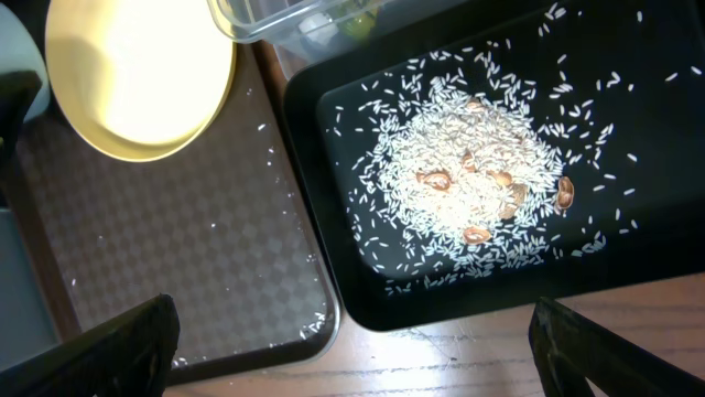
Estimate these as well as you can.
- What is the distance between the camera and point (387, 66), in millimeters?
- 258 millimeters.
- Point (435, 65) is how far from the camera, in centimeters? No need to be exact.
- About 25 centimeters from the camera.
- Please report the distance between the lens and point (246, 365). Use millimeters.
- Roughly 318 millimeters.
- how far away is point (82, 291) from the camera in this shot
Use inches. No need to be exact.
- It's roughly 14 inches from the lens.
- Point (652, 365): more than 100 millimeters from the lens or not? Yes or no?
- No
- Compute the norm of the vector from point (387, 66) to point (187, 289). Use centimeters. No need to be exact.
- Roughly 26 centimeters in a straight line.
